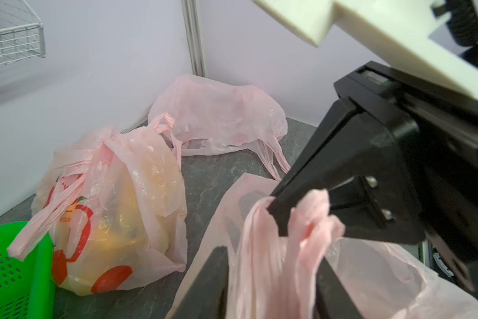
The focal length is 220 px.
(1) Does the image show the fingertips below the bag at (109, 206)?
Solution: yes
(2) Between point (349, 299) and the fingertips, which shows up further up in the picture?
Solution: the fingertips
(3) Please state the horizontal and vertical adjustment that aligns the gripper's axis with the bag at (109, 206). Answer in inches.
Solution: left: 8.4 inches, then down: 5.5 inches
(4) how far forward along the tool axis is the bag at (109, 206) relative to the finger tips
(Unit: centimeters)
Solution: around 17.4 centimeters
